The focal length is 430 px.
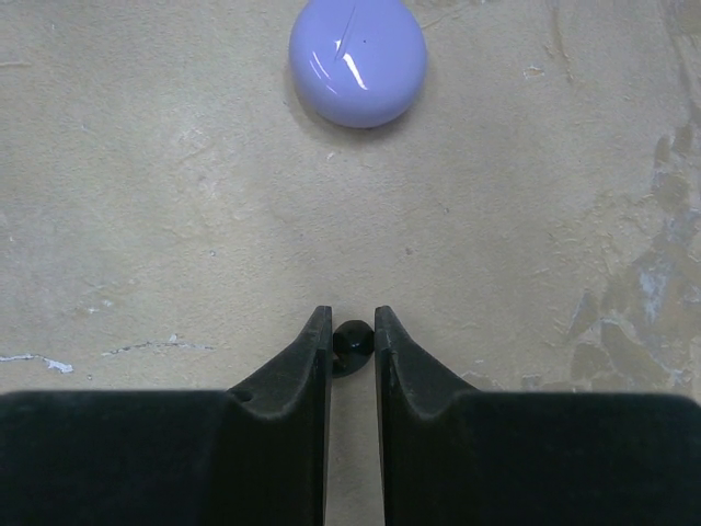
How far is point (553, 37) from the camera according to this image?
0.596ft

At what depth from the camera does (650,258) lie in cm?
18.4

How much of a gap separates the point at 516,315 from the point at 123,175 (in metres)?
0.155

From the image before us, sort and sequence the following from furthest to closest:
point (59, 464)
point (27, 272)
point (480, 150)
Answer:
point (480, 150)
point (27, 272)
point (59, 464)

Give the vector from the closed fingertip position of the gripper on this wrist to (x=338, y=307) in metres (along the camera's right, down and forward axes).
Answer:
(-0.006, -0.002, 0.009)

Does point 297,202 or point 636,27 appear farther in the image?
point 636,27

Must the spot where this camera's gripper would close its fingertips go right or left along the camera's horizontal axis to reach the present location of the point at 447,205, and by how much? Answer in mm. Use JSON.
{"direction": "right", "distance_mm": 36}

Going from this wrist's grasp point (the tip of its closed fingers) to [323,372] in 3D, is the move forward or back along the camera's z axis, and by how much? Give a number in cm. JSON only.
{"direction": "back", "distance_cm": 6.1}

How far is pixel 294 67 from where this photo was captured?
147mm

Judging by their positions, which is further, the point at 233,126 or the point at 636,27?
the point at 636,27

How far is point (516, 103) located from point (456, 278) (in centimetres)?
7.8

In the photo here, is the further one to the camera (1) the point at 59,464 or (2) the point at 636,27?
(2) the point at 636,27

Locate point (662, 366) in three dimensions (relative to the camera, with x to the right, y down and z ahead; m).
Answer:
(0.130, 0.042, 0.182)

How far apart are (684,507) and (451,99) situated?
0.544ft

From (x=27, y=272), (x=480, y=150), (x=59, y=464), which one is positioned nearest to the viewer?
(x=59, y=464)

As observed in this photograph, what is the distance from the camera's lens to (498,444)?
3.3cm

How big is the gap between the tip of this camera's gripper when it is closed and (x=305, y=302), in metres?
0.020

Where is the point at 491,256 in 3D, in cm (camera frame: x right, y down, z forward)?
(5.3, -0.5, 17.1)

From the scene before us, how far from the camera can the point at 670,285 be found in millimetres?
185

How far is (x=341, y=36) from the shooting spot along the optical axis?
143 millimetres

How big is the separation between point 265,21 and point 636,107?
0.161 meters

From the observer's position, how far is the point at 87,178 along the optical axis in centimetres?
14.6

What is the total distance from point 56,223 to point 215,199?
0.053 m

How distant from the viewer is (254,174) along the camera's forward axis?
0.156m

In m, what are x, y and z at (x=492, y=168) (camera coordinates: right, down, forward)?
(0.054, -0.041, 0.173)

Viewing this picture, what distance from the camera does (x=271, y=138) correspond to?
15.8 centimetres

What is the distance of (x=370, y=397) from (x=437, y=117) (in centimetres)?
11.1
